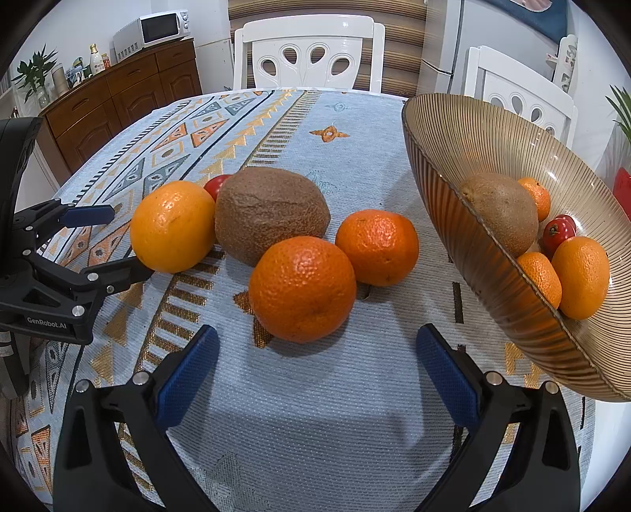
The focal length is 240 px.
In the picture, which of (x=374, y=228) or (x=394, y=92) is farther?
(x=394, y=92)

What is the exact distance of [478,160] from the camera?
0.583 ft

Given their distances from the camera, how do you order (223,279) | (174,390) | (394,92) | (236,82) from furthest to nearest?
1. (394,92)
2. (236,82)
3. (223,279)
4. (174,390)

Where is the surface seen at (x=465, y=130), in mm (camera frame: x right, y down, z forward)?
(138, -119, 169)

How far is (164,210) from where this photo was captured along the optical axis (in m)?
0.103

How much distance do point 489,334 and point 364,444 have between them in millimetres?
92

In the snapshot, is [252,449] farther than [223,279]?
No

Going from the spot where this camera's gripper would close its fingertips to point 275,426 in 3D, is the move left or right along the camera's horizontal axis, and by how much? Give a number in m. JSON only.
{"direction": "left", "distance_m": 0.019}

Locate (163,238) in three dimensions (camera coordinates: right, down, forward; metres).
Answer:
(-0.075, -0.011, 0.103)

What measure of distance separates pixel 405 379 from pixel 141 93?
1586 millimetres

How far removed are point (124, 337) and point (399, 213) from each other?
203mm

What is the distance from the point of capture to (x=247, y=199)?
108 millimetres

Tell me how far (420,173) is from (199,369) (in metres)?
0.124

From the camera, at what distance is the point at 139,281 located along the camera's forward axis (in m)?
0.124

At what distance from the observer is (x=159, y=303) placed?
12.5cm

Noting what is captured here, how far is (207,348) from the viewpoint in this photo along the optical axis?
9.7 cm

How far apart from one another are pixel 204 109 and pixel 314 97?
19.3cm

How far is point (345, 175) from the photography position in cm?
19.2

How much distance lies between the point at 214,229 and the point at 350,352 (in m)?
0.095

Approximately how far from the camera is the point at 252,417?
0.301ft

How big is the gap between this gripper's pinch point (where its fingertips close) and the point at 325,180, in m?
0.116

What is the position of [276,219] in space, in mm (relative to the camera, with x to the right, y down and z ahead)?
(-18, -18, 108)

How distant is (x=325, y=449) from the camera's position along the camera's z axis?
0.083 metres

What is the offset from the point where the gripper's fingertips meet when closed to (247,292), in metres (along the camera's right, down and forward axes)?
(-0.039, -0.019, 0.001)

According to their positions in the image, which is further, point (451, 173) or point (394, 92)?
point (394, 92)

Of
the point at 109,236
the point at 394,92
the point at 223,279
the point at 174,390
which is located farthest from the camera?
the point at 394,92

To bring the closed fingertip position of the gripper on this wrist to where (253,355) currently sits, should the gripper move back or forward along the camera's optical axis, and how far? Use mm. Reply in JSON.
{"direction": "back", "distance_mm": 19}
